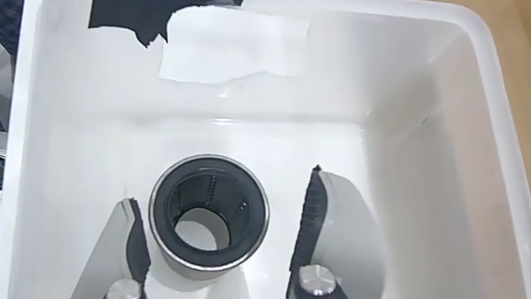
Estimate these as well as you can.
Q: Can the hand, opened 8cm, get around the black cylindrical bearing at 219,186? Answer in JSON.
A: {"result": true}
